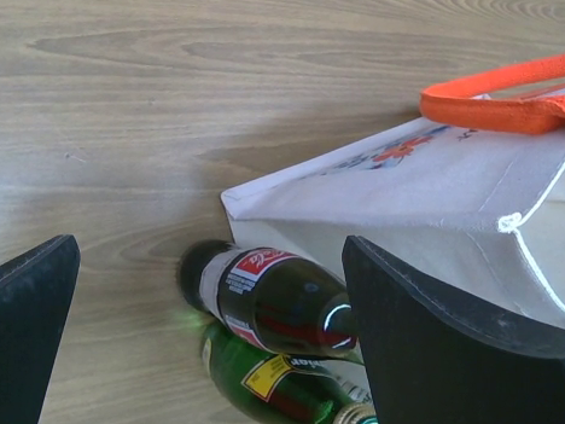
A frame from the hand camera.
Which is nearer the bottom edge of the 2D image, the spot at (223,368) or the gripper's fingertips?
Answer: the spot at (223,368)
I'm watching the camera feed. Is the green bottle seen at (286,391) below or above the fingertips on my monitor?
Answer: below
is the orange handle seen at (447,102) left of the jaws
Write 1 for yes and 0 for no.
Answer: 0
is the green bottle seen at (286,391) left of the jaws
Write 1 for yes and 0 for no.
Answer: 0
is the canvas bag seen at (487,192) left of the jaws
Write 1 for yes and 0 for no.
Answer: 0
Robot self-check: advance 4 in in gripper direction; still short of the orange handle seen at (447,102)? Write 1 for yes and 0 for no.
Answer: 1
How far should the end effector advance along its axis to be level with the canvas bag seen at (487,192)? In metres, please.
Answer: 0.046 m
